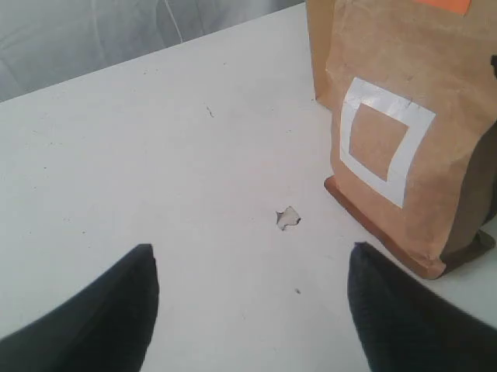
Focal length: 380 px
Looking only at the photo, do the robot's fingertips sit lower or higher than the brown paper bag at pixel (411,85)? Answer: The robot's fingertips are lower in the photo.
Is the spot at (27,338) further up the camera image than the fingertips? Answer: No.
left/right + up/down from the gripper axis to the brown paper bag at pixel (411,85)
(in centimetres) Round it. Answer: Go 9 centimetres to the right and 4 centimetres up.
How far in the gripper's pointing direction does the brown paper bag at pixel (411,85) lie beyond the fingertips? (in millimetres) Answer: 121 millimetres or so.
